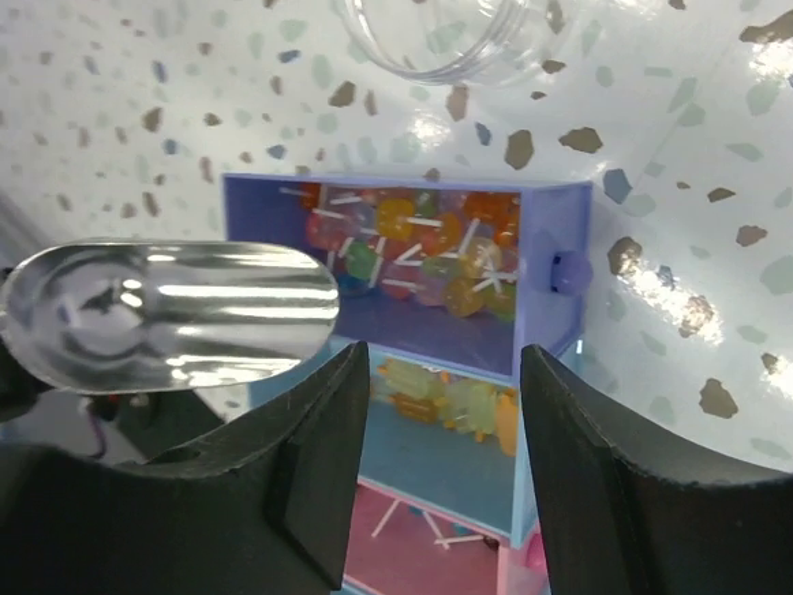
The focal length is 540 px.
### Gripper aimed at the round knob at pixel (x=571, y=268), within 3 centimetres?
No.

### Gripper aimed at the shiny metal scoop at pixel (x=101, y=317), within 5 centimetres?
No.

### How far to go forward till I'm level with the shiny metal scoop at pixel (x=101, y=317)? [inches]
Estimated 1.4 inches.

